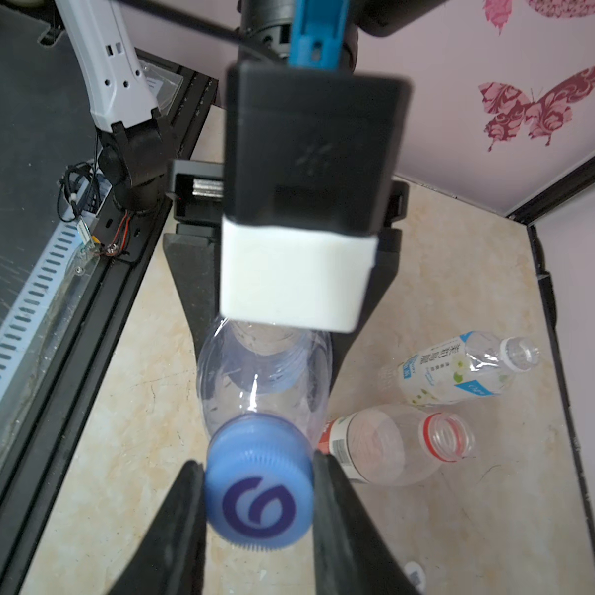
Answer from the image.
A shout from the camera bounces off each object. Which of the cap seen at (259, 474) or the taller white-green-labelled bottle seen at (464, 368) sends its echo back slower?
a. the cap b. the taller white-green-labelled bottle
=> b. the taller white-green-labelled bottle
After swapping the taller white-green-labelled bottle seen at (464, 368) with the cap seen at (259, 474), is the taller white-green-labelled bottle seen at (464, 368) on the right or left side of the cap seen at (259, 474), as seen by the camera?
a. left b. right
=> a. left
After a left-right flip of the picture, where would the taller white-green-labelled bottle seen at (464, 368) sit relative to the cap seen at (259, 474): left or right?
a. left b. right
=> a. left
